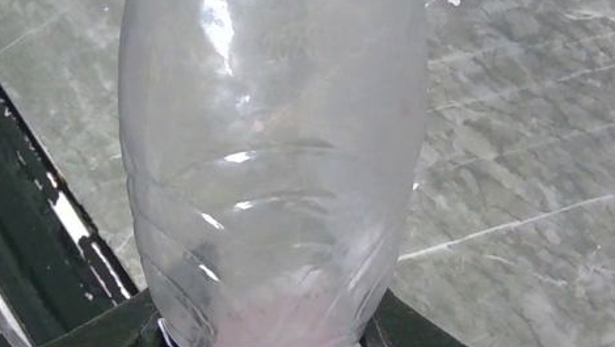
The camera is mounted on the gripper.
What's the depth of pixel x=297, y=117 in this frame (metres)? 0.089 metres
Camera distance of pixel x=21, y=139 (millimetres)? 347 millimetres
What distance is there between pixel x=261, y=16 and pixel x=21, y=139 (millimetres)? 312 millimetres
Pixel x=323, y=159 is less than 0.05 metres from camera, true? no
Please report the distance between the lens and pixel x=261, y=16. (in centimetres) 8.6 centimetres
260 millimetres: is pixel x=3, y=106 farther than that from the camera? yes
